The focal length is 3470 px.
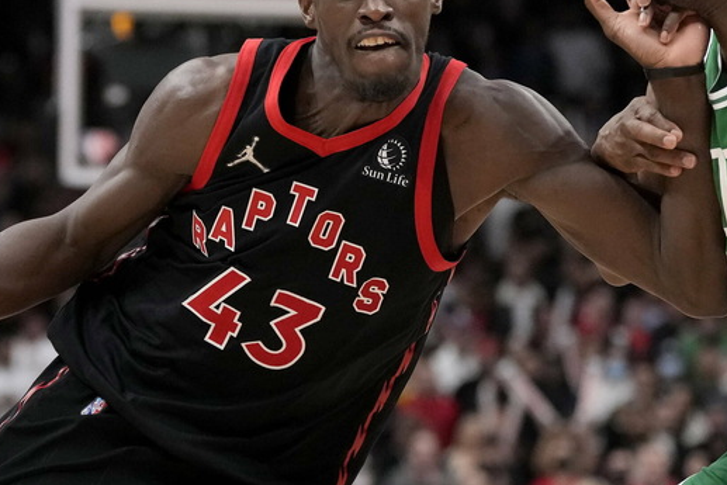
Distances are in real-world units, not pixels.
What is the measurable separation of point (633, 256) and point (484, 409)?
13822 millimetres

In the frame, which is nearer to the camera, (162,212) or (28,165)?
(162,212)

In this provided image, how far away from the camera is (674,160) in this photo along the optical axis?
809cm

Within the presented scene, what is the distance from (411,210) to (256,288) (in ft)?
1.37

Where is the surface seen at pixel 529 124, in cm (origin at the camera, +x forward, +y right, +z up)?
(852, 41, 29)

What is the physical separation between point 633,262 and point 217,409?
108cm

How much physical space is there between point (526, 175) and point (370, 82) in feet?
1.64

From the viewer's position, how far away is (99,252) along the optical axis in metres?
8.87

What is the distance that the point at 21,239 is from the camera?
8.88m

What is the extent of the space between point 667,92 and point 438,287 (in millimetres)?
833

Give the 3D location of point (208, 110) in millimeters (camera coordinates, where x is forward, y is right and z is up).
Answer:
(8543, -381, 326)

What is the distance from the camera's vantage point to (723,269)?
823 cm

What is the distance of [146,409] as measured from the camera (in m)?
8.38

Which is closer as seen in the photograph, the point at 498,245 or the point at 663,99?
the point at 663,99

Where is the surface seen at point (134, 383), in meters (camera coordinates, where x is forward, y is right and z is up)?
(8.51, -0.56, -0.34)

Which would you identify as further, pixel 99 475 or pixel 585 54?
pixel 585 54

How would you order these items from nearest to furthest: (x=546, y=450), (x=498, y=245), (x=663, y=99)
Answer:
(x=663, y=99)
(x=546, y=450)
(x=498, y=245)

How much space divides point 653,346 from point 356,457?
1519 cm

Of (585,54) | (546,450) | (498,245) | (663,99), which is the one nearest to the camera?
(663,99)

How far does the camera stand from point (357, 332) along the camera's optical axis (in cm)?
837

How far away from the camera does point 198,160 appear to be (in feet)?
28.0

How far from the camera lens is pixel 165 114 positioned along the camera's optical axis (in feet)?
28.0

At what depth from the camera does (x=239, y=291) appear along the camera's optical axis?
8.37m
